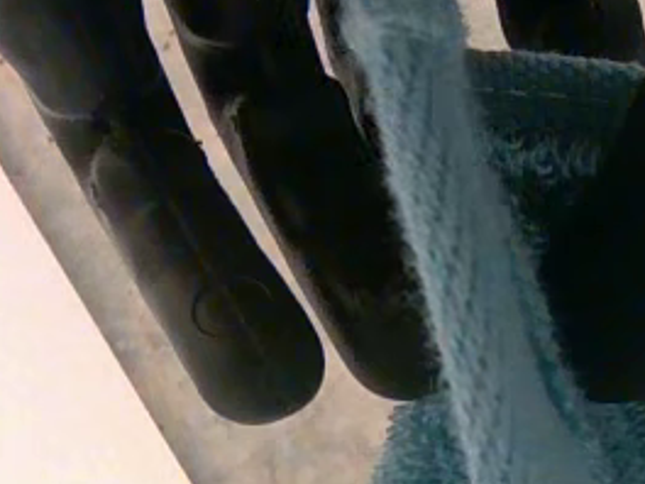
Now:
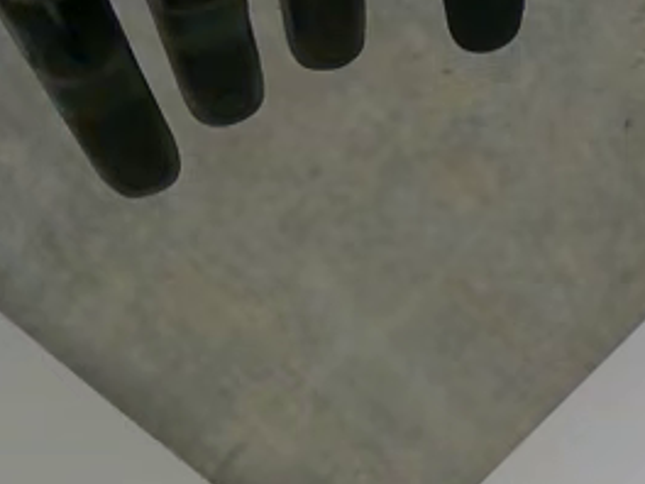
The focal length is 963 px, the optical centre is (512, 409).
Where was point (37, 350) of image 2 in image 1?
out of view
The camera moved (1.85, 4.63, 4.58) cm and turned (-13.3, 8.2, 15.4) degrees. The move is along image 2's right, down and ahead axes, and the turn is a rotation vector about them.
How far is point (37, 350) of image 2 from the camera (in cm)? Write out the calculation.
In image 1: out of view, so can't triangulate
Depth by eye ≈ 58.9 cm
